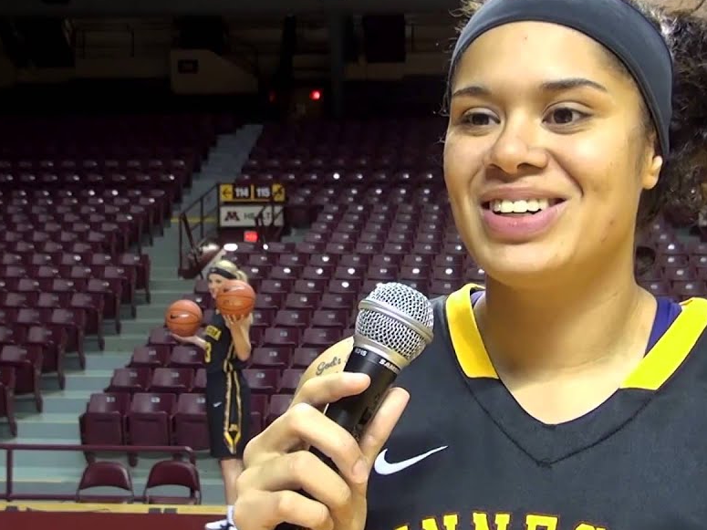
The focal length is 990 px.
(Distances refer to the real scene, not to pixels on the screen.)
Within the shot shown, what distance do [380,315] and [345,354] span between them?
18 centimetres

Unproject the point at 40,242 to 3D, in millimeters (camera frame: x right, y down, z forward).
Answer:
(-3596, -264, 11572)

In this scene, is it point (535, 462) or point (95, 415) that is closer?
point (535, 462)

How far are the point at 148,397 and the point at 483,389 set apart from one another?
6.63 metres

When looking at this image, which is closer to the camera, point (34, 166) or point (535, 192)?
point (535, 192)

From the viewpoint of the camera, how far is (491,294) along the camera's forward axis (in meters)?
1.30

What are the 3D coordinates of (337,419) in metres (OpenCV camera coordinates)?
(-0.02, 0.18, 1.13)

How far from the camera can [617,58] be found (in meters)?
1.18

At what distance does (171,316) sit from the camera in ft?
20.1

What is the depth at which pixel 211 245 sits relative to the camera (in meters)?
12.2

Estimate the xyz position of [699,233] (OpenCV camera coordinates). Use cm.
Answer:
(419, -39, 1183)

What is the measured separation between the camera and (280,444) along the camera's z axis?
1136mm

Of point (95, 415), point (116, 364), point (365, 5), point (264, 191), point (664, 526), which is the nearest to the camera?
point (664, 526)

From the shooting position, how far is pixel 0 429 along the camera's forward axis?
26.9ft

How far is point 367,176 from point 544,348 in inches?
499

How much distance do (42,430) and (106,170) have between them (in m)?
6.85

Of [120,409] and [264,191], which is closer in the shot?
[120,409]

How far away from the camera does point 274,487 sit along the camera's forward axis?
113 cm

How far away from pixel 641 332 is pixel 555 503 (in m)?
0.27

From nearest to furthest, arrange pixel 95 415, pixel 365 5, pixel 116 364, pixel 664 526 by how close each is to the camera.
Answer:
1. pixel 664 526
2. pixel 95 415
3. pixel 116 364
4. pixel 365 5

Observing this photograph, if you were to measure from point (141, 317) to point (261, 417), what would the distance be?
3562 millimetres

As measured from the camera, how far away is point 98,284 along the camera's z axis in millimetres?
10079

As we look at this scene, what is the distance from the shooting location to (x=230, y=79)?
65.2 ft
